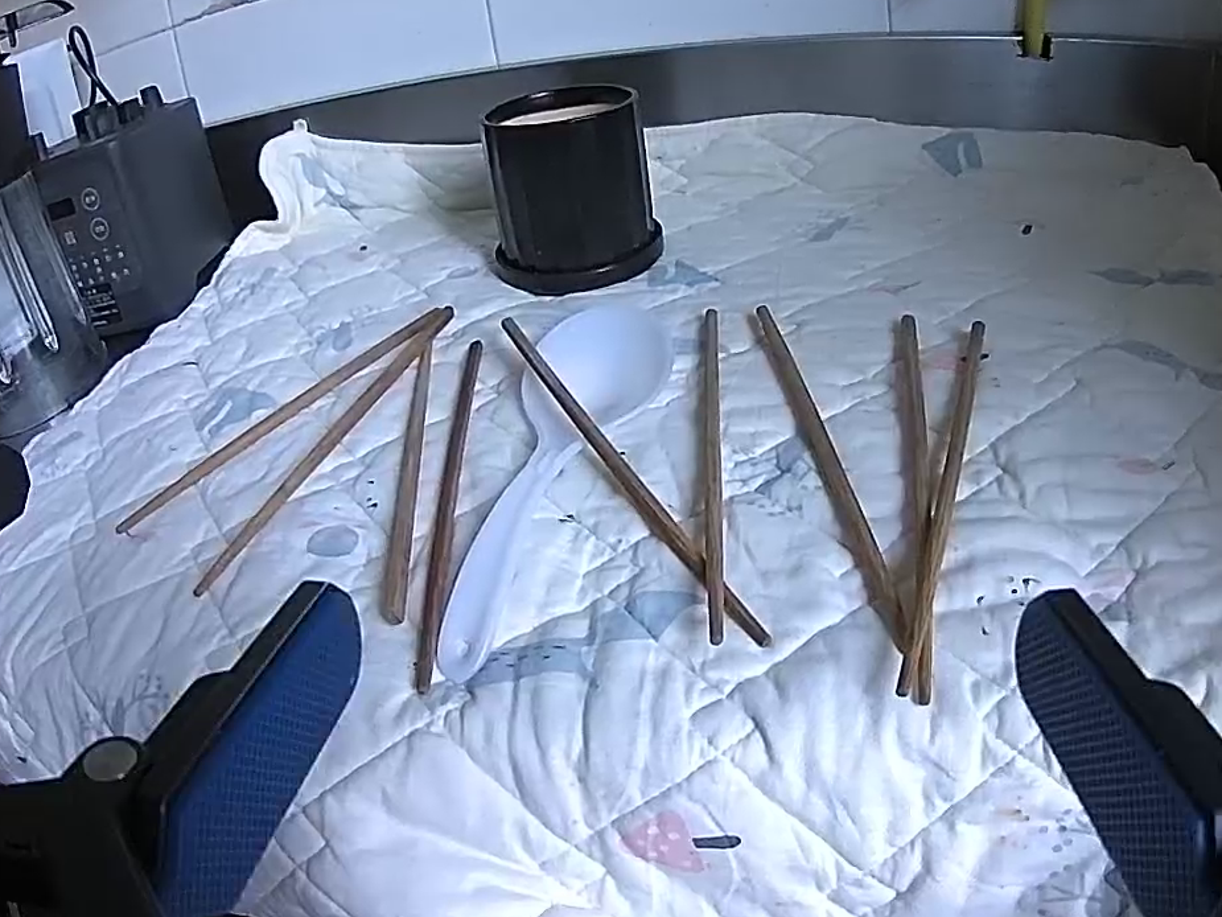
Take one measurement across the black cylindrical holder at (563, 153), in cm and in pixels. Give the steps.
Real size ≈ 9.7 cm
Opposite edges: (496, 203), (647, 176)
Apparent size = √((647 - 496)² + (203 - 176)²) = 153 px
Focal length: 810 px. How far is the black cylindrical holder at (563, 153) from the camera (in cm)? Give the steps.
Depth = focal length · real size / apparent size = 810 · 9.7 / 153 = 51.4 cm
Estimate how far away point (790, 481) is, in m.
0.329
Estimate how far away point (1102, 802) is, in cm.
7.7
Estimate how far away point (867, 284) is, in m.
0.476
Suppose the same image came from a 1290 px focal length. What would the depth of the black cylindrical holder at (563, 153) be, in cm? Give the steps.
Depth = focal length · real size / apparent size = 1290 · 9.7 / 153 = 81.8 cm
